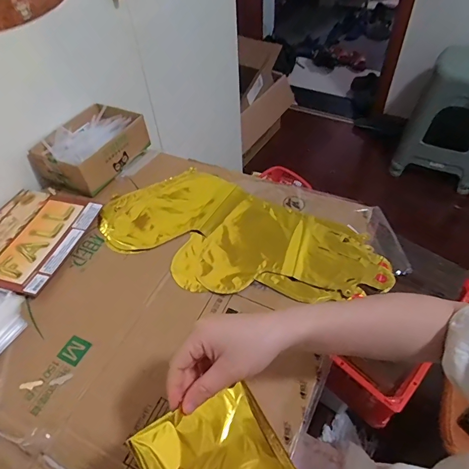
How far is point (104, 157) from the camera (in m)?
0.678
